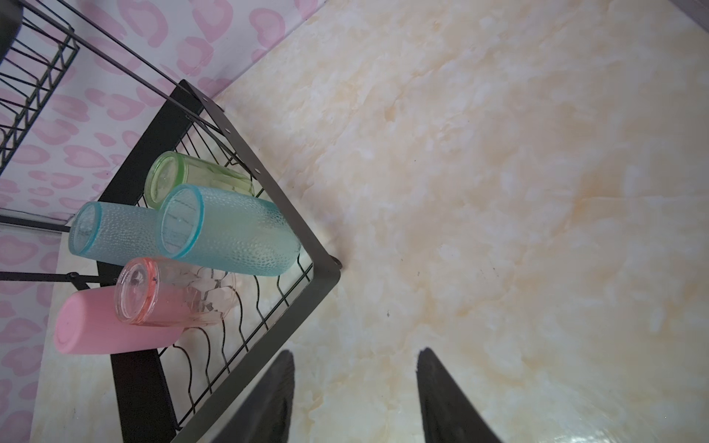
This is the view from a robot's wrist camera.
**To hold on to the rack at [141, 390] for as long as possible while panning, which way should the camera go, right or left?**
Left.

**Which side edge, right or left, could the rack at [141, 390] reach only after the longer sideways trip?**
Right.

